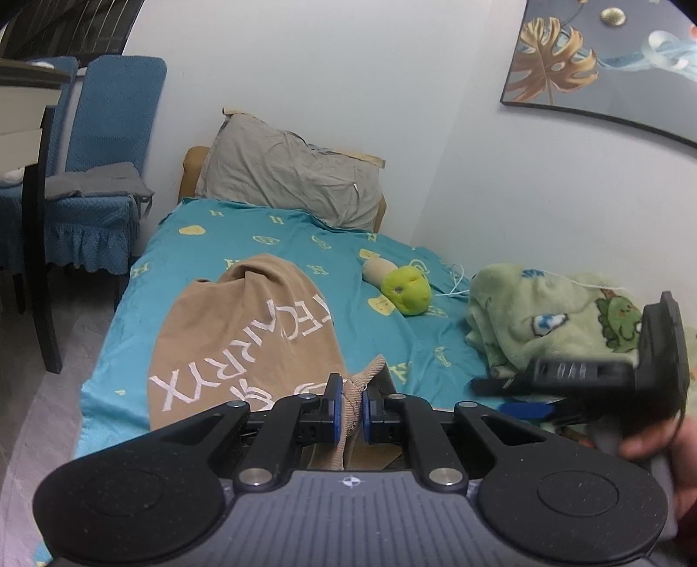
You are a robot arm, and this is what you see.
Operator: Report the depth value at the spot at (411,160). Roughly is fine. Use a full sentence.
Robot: The spot at (411,160) sits 1.45 m from the camera.
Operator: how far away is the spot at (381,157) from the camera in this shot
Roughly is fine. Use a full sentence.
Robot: As far as I can tell, the spot at (381,157) is 1.39 m from the camera.
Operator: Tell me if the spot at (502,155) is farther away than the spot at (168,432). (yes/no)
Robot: Yes.
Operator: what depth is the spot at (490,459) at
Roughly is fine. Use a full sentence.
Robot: Looking through the camera, the spot at (490,459) is about 0.07 m away.
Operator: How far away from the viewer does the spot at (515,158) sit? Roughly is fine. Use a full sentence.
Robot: The camera is separated from the spot at (515,158) by 1.10 m.
